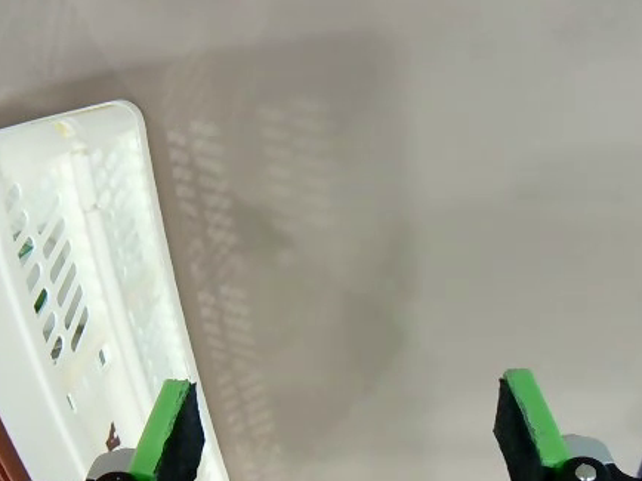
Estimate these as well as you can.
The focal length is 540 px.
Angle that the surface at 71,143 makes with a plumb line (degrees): 7
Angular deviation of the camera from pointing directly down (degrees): 19
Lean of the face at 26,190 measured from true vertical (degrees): 6
